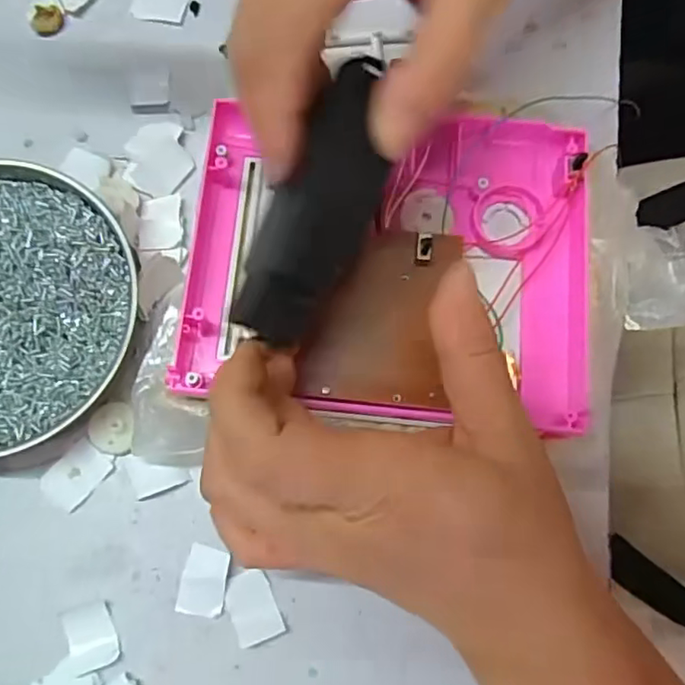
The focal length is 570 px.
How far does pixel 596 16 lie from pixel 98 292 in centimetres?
30.0

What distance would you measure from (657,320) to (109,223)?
9.62 inches

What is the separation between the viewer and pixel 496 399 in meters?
0.178

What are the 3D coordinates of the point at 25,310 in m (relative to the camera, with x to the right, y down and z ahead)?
(-0.147, -0.014, 0.255)

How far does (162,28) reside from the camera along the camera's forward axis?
0.314 metres

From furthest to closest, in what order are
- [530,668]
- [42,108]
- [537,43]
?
[537,43] > [42,108] > [530,668]

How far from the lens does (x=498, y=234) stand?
0.265 meters

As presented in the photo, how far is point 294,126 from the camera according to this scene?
18.0 centimetres

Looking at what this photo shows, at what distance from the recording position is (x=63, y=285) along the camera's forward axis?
0.839ft

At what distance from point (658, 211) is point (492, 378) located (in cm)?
27.4

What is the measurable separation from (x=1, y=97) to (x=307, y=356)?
0.740 ft

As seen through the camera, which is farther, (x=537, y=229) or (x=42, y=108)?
(x=42, y=108)

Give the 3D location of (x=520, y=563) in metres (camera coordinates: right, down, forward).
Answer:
(0.053, 0.066, 0.171)

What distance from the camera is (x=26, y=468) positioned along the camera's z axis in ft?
0.809

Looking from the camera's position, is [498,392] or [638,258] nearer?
[498,392]

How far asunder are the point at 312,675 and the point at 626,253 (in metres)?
0.221

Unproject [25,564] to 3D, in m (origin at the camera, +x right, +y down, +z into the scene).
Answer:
(-0.141, 0.099, 0.238)

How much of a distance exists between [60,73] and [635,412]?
37.8 cm

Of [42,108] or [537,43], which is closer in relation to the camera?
[42,108]

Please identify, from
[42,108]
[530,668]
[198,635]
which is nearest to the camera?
[530,668]

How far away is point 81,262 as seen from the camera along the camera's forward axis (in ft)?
0.840

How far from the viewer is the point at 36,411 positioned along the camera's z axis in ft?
0.803

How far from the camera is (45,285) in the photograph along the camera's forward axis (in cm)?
25.5
